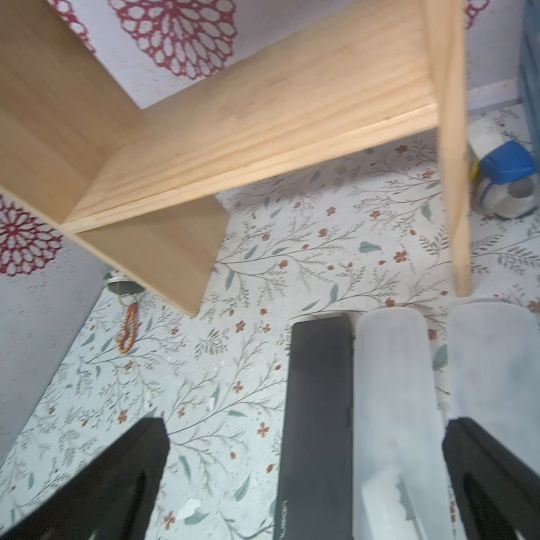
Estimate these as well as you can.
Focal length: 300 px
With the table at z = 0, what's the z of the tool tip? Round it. The drop is 9 in.
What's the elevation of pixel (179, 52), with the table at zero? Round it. Its height is 9 in.
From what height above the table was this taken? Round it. It's 13 in up.
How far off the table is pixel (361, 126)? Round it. Its height is 8 in.
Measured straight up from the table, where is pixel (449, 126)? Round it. It's 8 in up.
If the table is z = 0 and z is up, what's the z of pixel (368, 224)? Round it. Its height is 0 in.
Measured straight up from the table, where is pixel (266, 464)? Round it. It's 0 in up.
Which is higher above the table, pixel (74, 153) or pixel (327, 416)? Pixel (74, 153) is higher.
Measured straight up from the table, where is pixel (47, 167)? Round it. Its height is 10 in.
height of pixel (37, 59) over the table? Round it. Its height is 12 in.
